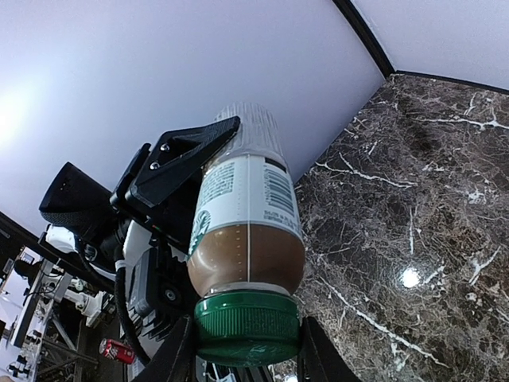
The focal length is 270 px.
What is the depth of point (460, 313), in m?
0.261
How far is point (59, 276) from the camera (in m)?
0.734
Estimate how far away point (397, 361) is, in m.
0.287
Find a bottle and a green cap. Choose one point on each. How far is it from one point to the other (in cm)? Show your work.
Bottle: at (246, 260), depth ≈ 9.8 cm
Green cap: at (248, 328), depth ≈ 8.1 cm
Offset across the image ≈ 1.9 cm
Depth offset = 9.8 - 8.1 = 1.7 cm
Total distance = sqrt(offset across the image^2 + depth offset^2) = sqrt(1.9^2 + 1.7^2) = 2.5 cm
